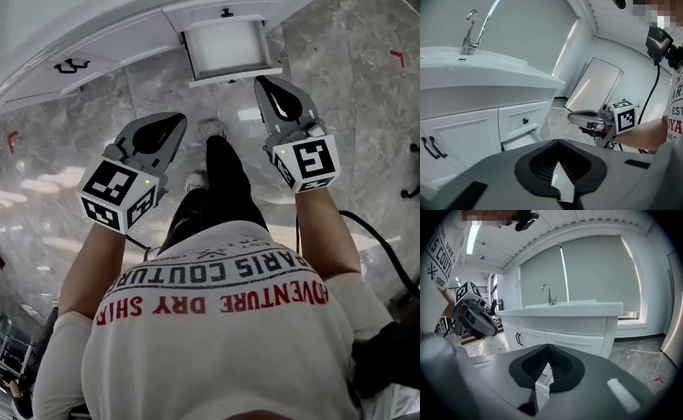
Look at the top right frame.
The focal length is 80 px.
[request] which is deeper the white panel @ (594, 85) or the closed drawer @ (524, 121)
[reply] The white panel.
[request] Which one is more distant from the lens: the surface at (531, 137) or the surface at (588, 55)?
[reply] The surface at (588, 55).
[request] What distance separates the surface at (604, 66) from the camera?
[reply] 1.80m.
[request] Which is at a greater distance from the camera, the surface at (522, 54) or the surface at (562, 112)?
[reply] The surface at (562, 112).
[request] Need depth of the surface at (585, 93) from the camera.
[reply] 2.04m.
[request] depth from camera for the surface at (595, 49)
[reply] 2.10m.
